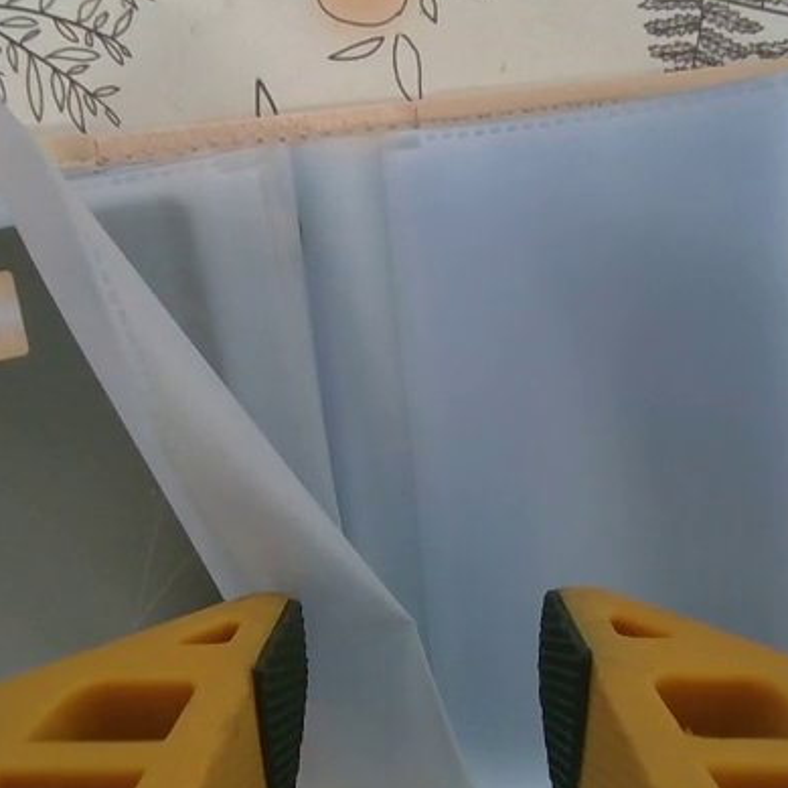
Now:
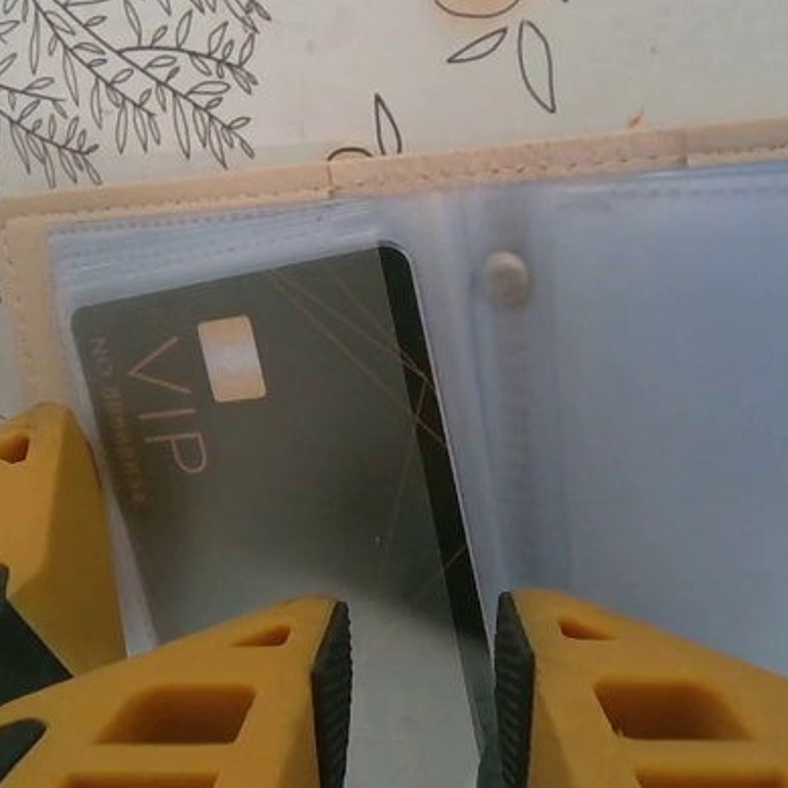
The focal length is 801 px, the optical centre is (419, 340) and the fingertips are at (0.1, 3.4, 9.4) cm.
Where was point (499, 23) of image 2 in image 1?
[377, 32]
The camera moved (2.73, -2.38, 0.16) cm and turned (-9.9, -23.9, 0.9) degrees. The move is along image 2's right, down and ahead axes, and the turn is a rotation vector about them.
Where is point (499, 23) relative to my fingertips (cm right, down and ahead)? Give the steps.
Same point in image 1: (377, 32)
Lens distortion: small
With the camera's turn undone = (377, 32) rotated by (9.9, 23.9, -0.9) degrees = (731, -174)
Shift in x = 731 - 499 = 232 px
Pixels from centre = 731 - 419 = 312 px
Depth = (focal length * move right - pixels from centre * move ahead) / shift = (801 * 2.73 - 312 * 0.16) / 232 = (2186.73 - 49.92) / 232 = 2136.81 / 232 = 9.2 cm
Right of the camera = (x - centre x) * depth / focal length = (499 - 419) * 9.2 / 801 = 0.9 cm
Down from the camera = (y - centre y) * depth / focal length = (23 - 340) * 9.2 / 801 = -3.6 cm
From the fingertips = (right, down, depth) - fingertips = (0.9, -3.6, 9.2) - (0.1, 3.4, 9.4) = (0.8, -7.0, -0.2) cm
Between the fingers? no
